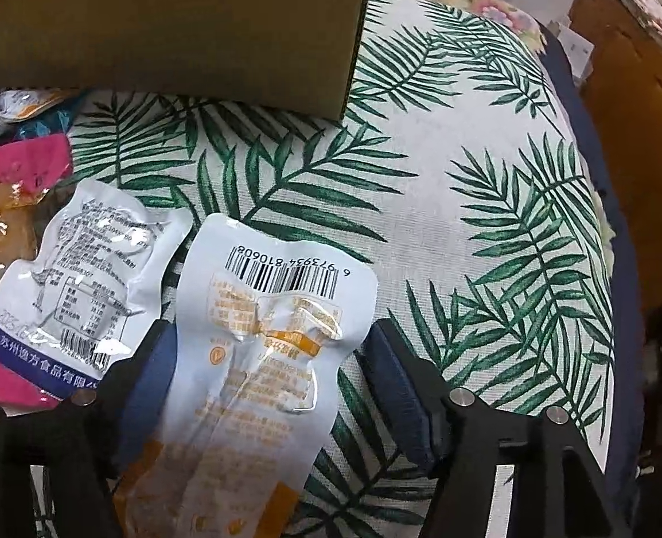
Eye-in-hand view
The surface at (302,254) is how far from the white-and-orange pouch seen at (264,362)? In m, please. Leave out the unit. 0.043
Given 0.24m, is the white-and-orange pouch seen at (264,362) nearer the camera than that? (Y/N) Y.
Quick one: how much further out is the surface at (302,254) than the surface at (365,462)? In m, please. Leave out the unit. 0.020
The surface at (20,96) — depth? In m, please. Leave out the unit. 0.125
Say the depth of the surface at (185,8). In m, please. Leave out the unit. 0.110
Now determine: the surface at (151,304) or the surface at (429,455), which is farther from the camera? surface at (151,304)
